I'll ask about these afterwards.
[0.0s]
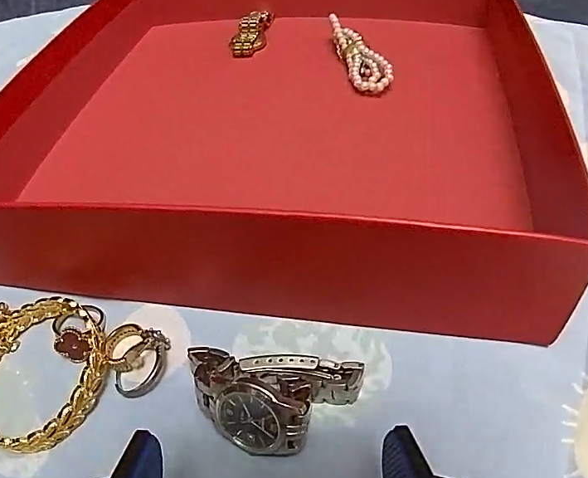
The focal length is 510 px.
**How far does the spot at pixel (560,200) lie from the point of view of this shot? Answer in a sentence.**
In this image, the depth of the spot at pixel (560,200) is roughly 15 centimeters.

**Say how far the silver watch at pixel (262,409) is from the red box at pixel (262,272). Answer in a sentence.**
Measured in 3D, the distance from the silver watch at pixel (262,409) to the red box at pixel (262,272) is 4 centimeters.

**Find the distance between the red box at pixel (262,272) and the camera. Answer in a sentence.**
The scene depth at the red box at pixel (262,272) is 15 centimeters.

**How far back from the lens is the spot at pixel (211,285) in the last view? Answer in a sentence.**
Measured from the camera, the spot at pixel (211,285) in the last view is 16 centimeters away.

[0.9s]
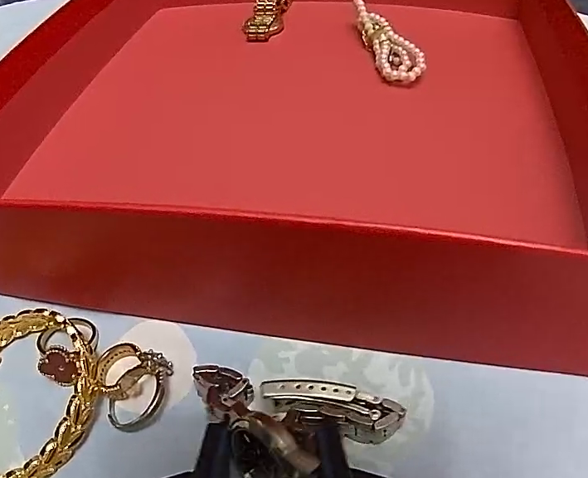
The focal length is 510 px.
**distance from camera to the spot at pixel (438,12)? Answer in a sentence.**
The scene depth at the spot at pixel (438,12) is 28 centimeters.

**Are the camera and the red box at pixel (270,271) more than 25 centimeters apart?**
no

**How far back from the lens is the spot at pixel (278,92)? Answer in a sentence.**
Relative to the camera, the spot at pixel (278,92) sits at a depth of 23 centimeters.

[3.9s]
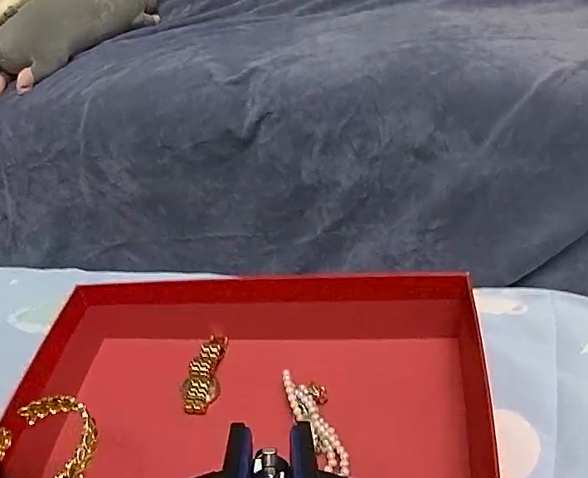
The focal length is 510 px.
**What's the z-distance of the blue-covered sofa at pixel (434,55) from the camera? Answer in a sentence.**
The blue-covered sofa at pixel (434,55) has a depth from the camera of 70 centimeters.

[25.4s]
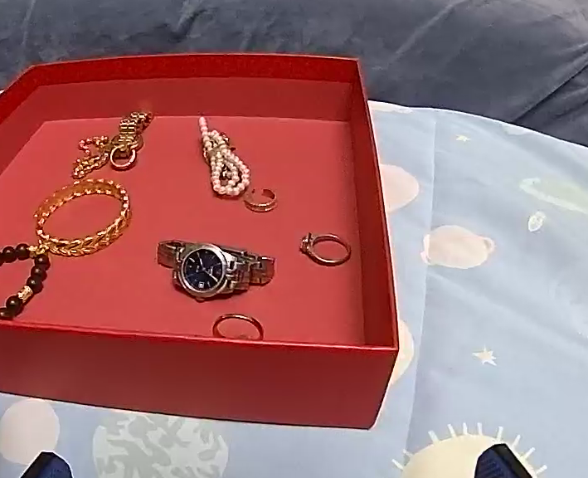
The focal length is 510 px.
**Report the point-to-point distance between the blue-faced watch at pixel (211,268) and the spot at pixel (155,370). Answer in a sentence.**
The 3D distance between the blue-faced watch at pixel (211,268) and the spot at pixel (155,370) comes to 7 centimeters.

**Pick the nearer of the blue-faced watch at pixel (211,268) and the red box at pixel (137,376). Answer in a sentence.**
For the blue-faced watch at pixel (211,268) versus the red box at pixel (137,376), closer to the camera is the red box.

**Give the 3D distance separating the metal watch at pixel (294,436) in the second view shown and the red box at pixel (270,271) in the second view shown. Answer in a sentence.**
The distance of the metal watch at pixel (294,436) in the second view shown from the red box at pixel (270,271) in the second view shown is about 4 centimeters.

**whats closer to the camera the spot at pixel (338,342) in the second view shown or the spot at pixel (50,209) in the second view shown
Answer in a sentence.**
In the comparison between the spot at pixel (338,342) in the second view shown and the spot at pixel (50,209) in the second view shown, the closer to the camera is the spot at pixel (50,209) in the second view shown.

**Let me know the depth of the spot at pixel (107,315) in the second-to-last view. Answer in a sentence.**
The camera's distance to the spot at pixel (107,315) in the second-to-last view comes out to 31 centimeters.

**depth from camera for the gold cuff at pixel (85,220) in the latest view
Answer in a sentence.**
Seen from the camera, the gold cuff at pixel (85,220) in the latest view lies at a depth of 27 centimeters.

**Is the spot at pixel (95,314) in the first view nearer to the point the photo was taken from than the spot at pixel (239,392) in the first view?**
no

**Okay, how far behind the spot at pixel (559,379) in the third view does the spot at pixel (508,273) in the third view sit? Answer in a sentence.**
The distance from the camera to the spot at pixel (508,273) in the third view exceeds that to the spot at pixel (559,379) in the third view by 46 centimeters.

